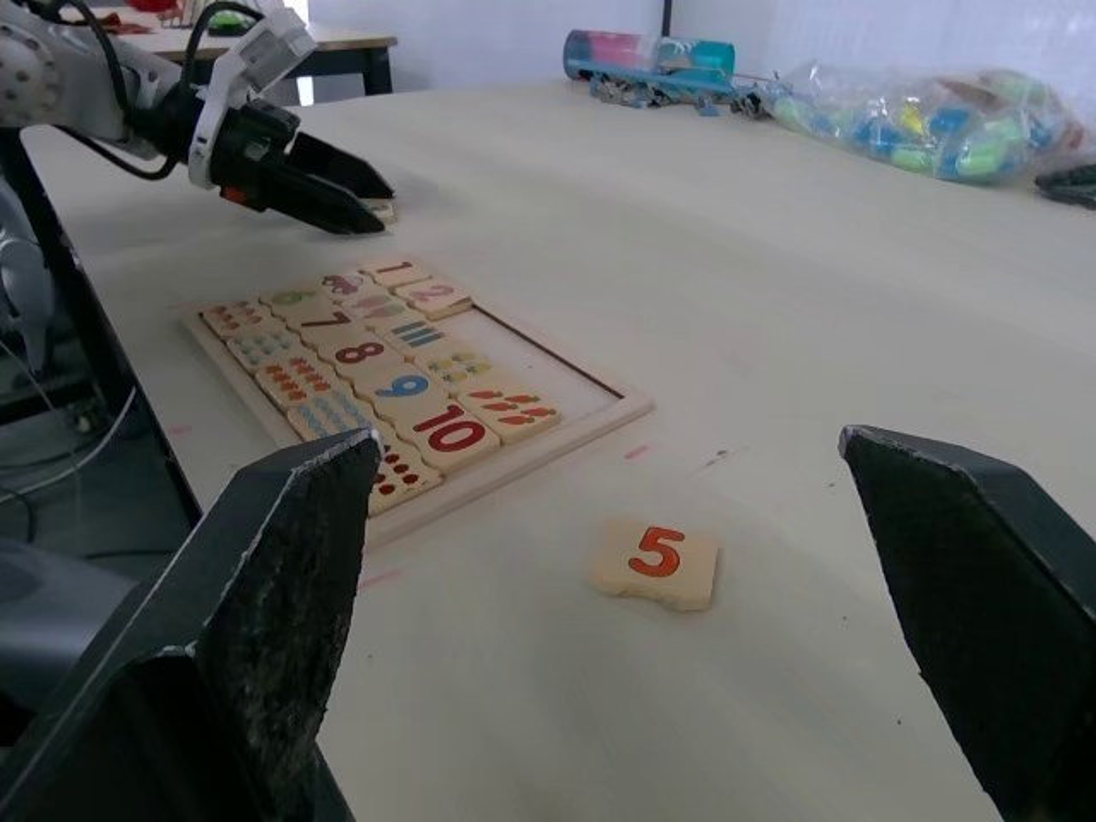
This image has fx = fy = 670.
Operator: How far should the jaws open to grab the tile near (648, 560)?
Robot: 0.035 m
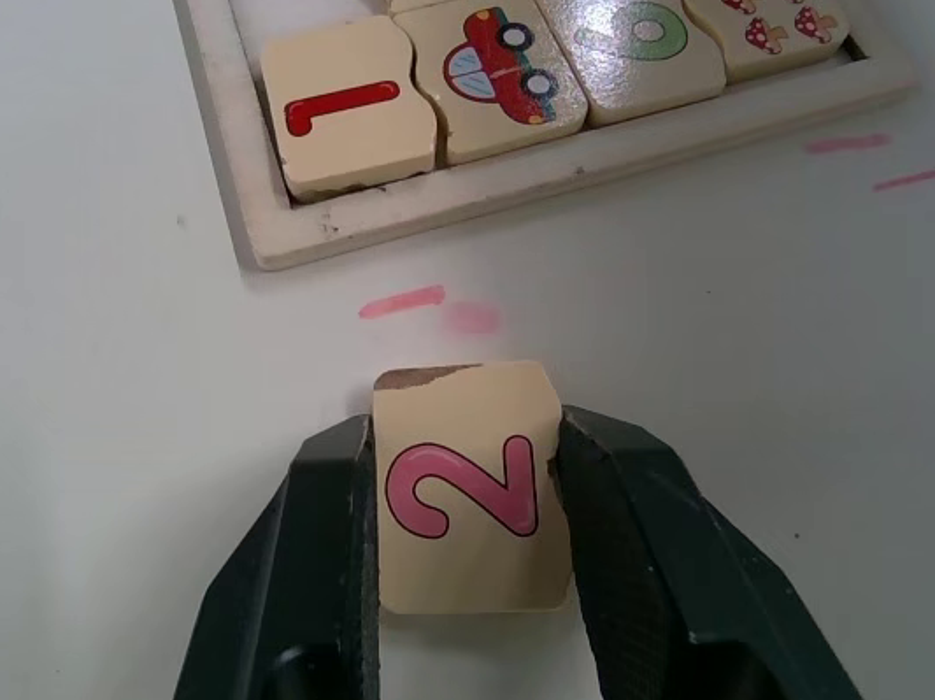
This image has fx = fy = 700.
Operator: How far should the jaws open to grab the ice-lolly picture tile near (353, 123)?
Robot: 0.027 m
